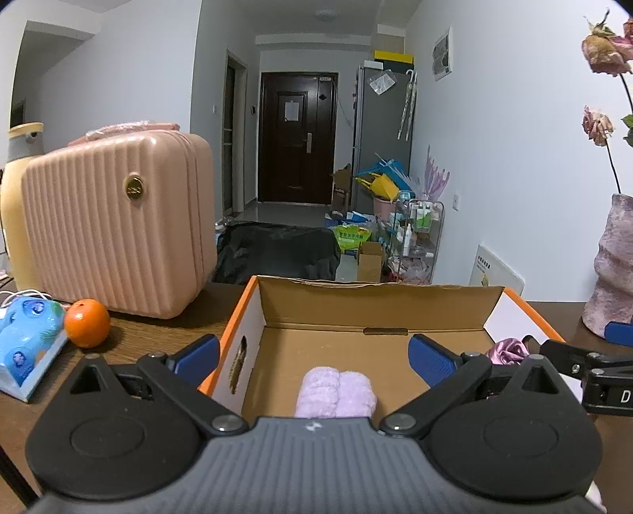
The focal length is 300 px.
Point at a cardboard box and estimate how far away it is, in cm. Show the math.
Position in the image: (370, 257)
Endpoints: (357, 261), (383, 262)
Apparent span = √((383 − 357)² + (262 − 261)²) = 26 px
Physical span ≈ 18.3 cm
Distance from the camera = focal length × physical span / apparent span = 300 × 18.3 / 26 = 211.2 cm
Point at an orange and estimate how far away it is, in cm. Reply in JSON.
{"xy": [86, 320], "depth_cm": 26.8}
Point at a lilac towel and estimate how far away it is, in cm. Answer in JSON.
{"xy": [328, 393], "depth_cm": 20.6}
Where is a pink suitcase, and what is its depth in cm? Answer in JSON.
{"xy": [119, 214], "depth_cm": 28.4}
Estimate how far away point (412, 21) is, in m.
2.223
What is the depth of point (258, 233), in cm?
118.5
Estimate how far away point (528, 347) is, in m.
0.272
